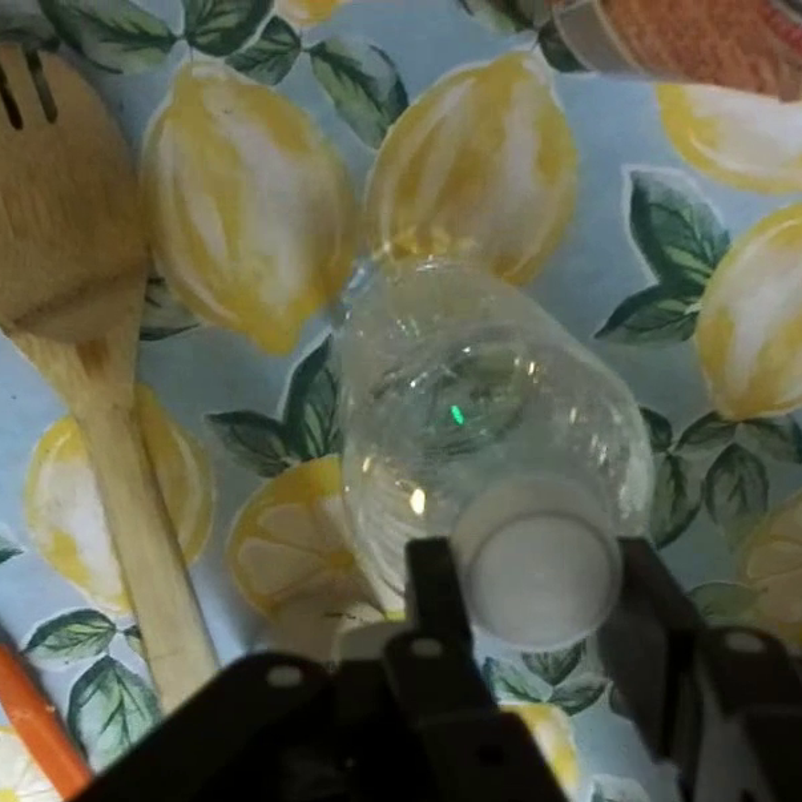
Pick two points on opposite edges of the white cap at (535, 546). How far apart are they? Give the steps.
Actual size ≈ 2.9 cm
Opposite edges: (518, 475), (559, 647)
Apparent size = √((559 − 518)² + (647 − 475)²) = 177 px
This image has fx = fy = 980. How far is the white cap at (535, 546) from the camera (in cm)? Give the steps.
Depth = focal length × actual size / apparent size = 980 × 2.9 / 177 = 16.1 cm
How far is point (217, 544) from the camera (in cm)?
36.7
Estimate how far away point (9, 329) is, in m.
0.32
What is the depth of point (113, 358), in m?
0.33
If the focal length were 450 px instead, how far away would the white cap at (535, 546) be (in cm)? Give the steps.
Depth = focal length × actual size / apparent size = 450 × 2.9 / 177 = 7.4 cm
